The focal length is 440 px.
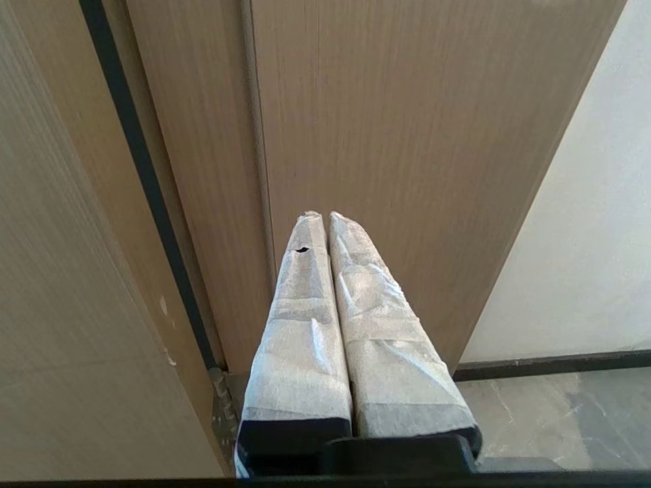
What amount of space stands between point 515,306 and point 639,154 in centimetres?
27.9

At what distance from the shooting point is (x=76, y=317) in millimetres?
281

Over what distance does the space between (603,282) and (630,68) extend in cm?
35.5

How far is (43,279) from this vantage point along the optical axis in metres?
0.254

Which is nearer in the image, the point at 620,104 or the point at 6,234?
the point at 6,234

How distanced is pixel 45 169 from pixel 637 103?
1.753 feet

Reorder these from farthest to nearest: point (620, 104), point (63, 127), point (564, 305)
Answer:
point (564, 305) > point (620, 104) > point (63, 127)

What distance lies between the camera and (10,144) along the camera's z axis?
0.196 metres

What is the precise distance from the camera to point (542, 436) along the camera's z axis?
76.8cm

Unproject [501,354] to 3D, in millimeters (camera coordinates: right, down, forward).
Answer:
(313, 198, 818)

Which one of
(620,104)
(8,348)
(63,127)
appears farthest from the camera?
(620,104)

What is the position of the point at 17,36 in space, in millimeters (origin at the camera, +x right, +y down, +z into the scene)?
(-124, -84, 167)

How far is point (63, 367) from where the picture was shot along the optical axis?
1.035 ft

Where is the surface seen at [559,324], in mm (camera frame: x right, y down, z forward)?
(386, 135, 764)

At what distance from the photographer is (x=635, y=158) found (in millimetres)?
526

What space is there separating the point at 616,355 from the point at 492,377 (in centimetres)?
23.5

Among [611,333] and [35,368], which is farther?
[611,333]

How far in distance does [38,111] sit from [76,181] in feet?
0.127

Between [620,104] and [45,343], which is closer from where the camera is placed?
[45,343]

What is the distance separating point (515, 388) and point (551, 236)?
0.358 metres

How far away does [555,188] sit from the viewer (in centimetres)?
54.2

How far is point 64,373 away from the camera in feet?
1.057

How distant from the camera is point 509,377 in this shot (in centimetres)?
84.5
